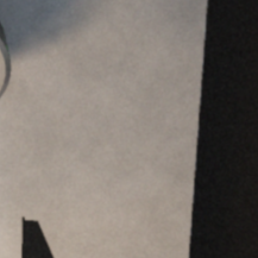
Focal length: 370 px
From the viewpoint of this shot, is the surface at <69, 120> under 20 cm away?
No.
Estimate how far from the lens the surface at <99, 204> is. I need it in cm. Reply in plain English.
The distance from the camera to the surface at <99, 204> is 45.8 cm.
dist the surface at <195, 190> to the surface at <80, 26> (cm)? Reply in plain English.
The distance from the surface at <195, 190> to the surface at <80, 26> is 83.3 cm.
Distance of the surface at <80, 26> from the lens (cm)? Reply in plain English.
The camera is separated from the surface at <80, 26> by 36.4 cm.
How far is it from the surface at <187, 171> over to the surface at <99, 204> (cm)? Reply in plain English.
distance from the surface at <187, 171> to the surface at <99, 204> is roughly 11.3 cm
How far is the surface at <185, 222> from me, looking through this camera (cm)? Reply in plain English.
The surface at <185, 222> has a depth from the camera of 51.3 cm.
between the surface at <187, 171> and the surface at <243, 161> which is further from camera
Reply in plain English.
Measured from the camera, the farther of the surface at <187, 171> and the surface at <243, 161> is the surface at <243, 161>.
